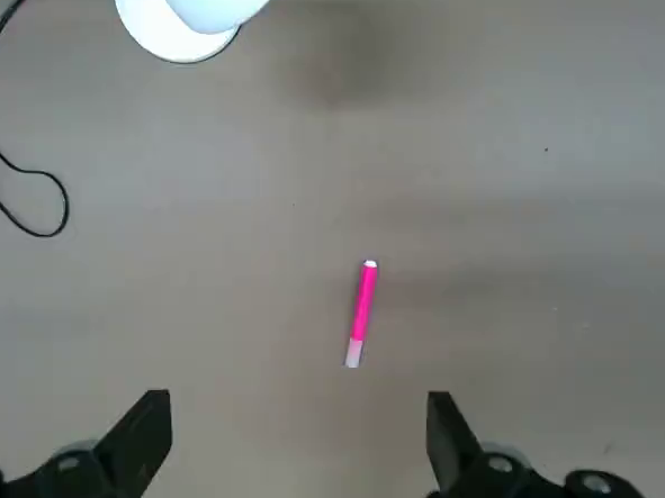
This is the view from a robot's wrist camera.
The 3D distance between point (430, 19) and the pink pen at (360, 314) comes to 34.2 centimeters.
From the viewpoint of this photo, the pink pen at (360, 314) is 52.0 centimeters away.
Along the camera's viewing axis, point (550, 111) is 50.5 centimeters out.
